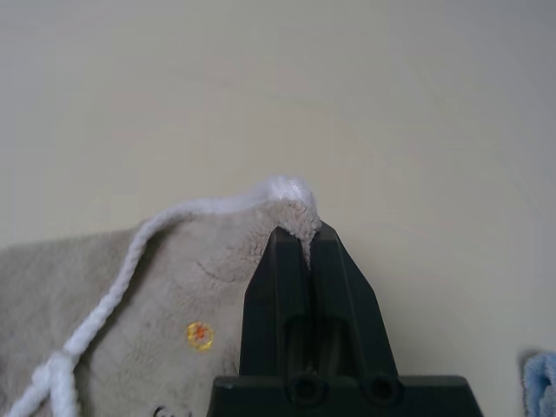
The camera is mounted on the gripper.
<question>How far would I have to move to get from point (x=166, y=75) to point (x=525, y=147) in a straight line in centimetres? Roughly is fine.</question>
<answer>approx 31 centimeters</answer>
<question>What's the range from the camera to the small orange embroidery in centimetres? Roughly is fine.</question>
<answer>16 centimeters.</answer>
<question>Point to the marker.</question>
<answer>I can't see the marker here.</answer>
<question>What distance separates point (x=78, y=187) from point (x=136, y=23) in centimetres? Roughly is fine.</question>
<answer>Approximately 16 centimeters.</answer>
